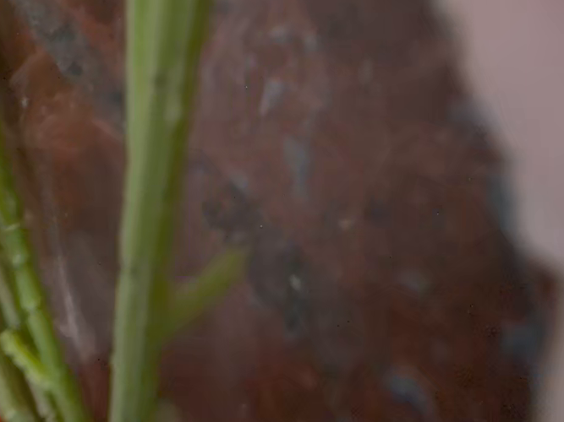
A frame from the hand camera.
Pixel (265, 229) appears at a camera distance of 0.081 meters.
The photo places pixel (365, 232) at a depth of 0.071 meters.
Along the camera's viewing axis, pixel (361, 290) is 0.075 meters out.
